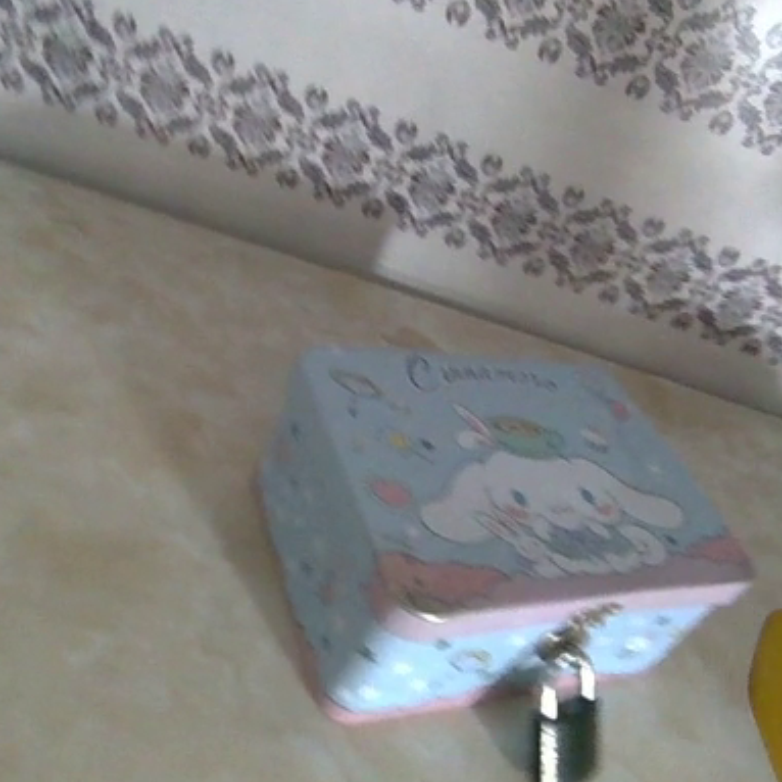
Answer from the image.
### As seen in the frame, should the tin @ (505, 521) be carried up or down to reach the padlock?
down

### which way would the padlock have to go, left or right, to be in the middle of the frame horizontally?
left

### Compared with 6cm, is the tin @ (505, 521) wider?
yes

